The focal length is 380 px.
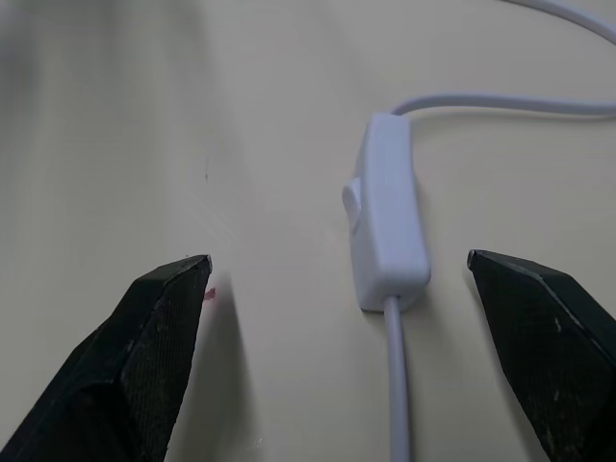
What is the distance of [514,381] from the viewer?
7.8 centimetres

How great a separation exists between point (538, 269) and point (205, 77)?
5.89 inches

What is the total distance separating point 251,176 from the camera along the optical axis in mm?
134

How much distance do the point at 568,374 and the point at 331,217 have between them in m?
0.074

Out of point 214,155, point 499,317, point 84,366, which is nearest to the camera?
point 84,366

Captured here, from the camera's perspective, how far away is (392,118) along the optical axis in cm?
11.0

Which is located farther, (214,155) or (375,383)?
(214,155)

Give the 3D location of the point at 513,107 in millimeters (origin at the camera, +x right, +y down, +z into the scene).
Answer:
(82, -48, 146)

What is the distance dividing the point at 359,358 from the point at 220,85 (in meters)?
0.128

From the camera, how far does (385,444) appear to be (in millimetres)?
86

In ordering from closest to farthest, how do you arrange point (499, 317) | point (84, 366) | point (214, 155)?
point (84, 366) → point (499, 317) → point (214, 155)

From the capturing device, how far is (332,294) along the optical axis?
0.353 ft

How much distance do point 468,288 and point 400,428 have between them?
0.043 meters

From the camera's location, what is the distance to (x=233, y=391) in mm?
94

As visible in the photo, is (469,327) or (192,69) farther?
(192,69)

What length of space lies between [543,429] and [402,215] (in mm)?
51

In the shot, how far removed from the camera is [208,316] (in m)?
0.104

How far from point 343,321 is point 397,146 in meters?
0.050

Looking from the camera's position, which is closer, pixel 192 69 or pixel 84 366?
pixel 84 366

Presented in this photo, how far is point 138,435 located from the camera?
0.061 meters

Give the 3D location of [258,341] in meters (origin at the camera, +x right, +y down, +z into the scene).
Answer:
(-0.012, 0.029, 0.101)

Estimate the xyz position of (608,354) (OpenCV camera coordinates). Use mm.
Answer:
(46, 19, 57)

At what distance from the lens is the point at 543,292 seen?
7.0 cm
